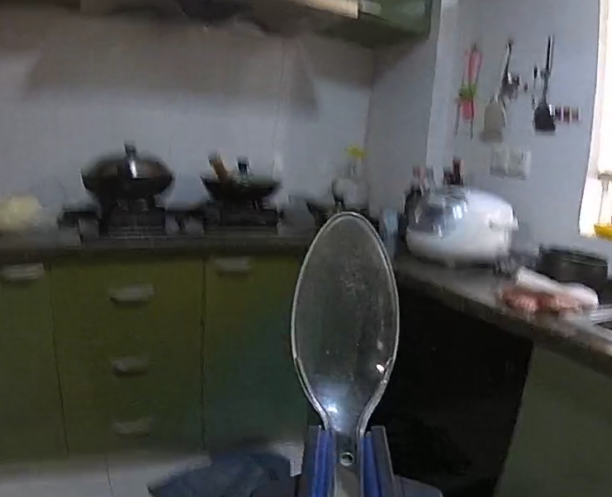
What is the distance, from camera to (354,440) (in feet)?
0.376

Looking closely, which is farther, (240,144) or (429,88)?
(240,144)

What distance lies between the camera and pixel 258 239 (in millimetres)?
1583

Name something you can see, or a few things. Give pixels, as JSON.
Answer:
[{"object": "clear plastic spoon", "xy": [345, 314]}]

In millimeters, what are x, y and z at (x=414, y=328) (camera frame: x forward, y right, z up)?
(1245, 271, -198)

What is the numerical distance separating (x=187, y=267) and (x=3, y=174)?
2.856 ft

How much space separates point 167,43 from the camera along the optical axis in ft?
6.089

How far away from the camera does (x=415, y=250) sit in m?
1.447

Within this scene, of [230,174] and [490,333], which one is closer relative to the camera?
[490,333]

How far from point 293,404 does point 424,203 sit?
33.50 inches

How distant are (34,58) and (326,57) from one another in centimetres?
123.3

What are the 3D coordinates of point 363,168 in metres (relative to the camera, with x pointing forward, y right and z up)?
(2.280, 0.257, 0.367)

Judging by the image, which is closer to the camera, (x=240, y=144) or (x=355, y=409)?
(x=355, y=409)

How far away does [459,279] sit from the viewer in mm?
1228

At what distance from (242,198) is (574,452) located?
1326mm

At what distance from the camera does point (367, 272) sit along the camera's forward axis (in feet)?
0.435

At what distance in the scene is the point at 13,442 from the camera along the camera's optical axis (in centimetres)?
135.0

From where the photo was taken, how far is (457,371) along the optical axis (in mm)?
1100
